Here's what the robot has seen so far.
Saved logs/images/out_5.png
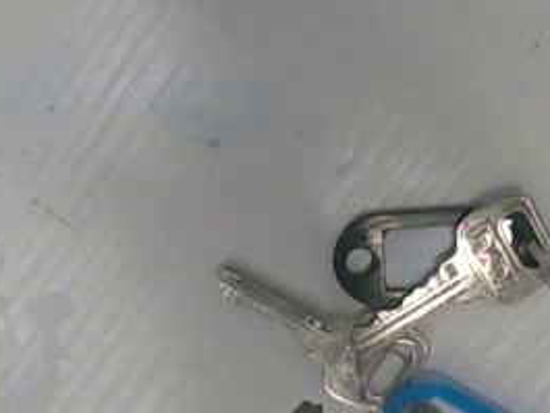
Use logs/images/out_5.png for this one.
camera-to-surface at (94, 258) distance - 17.9 cm
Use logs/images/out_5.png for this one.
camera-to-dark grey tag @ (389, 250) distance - 18.2 cm
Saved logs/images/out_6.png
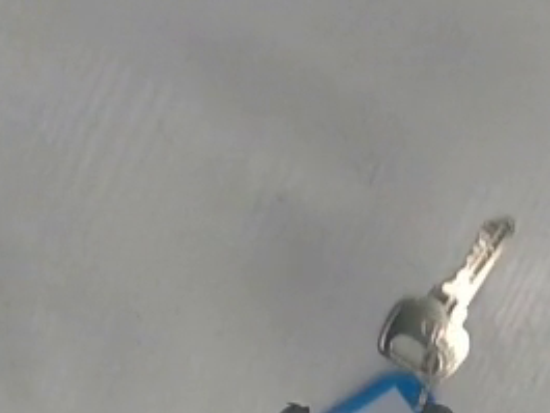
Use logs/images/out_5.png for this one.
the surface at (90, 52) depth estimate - 17.1 cm
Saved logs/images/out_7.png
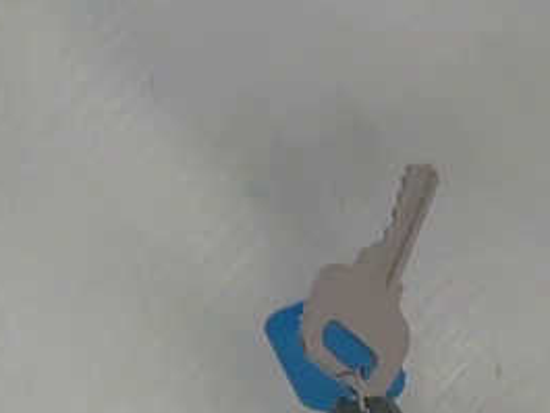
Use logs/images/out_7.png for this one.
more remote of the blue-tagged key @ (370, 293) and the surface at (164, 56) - The surface at (164, 56)
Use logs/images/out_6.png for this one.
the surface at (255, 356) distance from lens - 23.4 cm
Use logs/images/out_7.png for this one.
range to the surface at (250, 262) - 22.6 cm
